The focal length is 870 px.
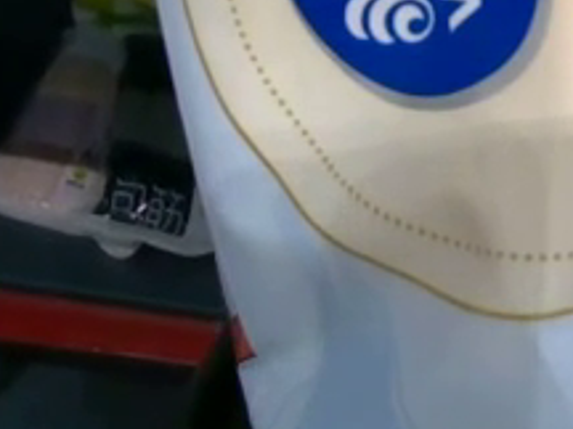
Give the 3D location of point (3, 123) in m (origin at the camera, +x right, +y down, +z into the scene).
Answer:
(-0.210, -0.071, 0.748)

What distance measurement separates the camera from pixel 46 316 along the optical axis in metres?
0.708

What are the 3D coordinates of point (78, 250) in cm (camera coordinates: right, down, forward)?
(-14.8, 2.7, 70.5)

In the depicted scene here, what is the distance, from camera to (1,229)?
71.2cm

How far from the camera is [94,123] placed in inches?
28.25

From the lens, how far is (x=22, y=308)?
70.3 cm

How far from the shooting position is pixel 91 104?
28.67 inches

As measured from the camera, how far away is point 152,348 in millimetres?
715

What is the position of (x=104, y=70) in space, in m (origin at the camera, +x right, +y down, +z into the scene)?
(-0.136, -0.113, 0.741)

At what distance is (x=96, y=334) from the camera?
2.347 feet

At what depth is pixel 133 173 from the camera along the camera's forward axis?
0.678 meters

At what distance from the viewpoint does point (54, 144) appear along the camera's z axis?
2.345 ft
